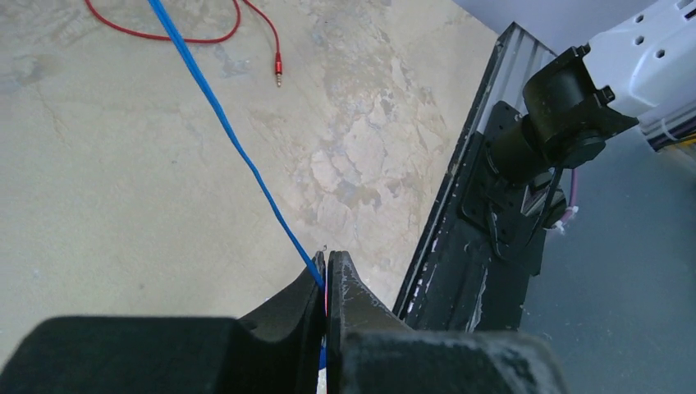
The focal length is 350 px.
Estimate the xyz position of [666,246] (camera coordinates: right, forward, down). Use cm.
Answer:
(43.3, 48.3, 6.4)

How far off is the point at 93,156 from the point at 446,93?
1.265 feet

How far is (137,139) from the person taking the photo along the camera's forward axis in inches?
11.37

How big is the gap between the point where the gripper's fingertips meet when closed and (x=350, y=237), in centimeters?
17.7

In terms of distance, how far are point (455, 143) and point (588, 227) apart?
0.666ft

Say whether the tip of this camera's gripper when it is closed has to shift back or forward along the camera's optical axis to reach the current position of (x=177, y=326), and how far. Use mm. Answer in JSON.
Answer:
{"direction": "back", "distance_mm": 115}

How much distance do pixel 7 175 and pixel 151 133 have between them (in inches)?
3.78

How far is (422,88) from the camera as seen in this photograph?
1.451 feet

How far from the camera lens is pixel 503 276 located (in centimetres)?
35.9

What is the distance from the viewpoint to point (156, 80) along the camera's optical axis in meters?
0.315

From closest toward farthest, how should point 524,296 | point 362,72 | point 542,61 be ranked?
point 524,296 < point 362,72 < point 542,61

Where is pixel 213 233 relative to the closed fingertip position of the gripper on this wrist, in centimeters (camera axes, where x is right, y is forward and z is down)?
(-10.4, 13.3, 0.2)

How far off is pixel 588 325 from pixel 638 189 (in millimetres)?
266

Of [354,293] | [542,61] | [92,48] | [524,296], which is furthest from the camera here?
[542,61]

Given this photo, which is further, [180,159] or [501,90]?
[501,90]

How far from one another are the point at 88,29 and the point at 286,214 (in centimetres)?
24.2

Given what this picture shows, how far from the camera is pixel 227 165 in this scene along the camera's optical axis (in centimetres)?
30.9

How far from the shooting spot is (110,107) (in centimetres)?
29.1

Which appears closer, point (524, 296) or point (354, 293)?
point (354, 293)

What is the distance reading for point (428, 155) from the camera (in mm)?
401

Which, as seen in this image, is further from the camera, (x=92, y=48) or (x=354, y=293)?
(x=92, y=48)

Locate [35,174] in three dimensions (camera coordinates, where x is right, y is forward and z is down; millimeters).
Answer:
(-230, 252, -19)

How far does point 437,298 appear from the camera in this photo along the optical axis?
326 millimetres

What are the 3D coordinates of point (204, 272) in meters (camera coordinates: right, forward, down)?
(-0.113, 0.268, 0.055)

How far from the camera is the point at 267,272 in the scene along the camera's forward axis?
28.5cm

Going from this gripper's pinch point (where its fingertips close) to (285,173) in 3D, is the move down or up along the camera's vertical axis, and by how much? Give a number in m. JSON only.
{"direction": "up", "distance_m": 0.050}

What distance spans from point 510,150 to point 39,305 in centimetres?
42.4
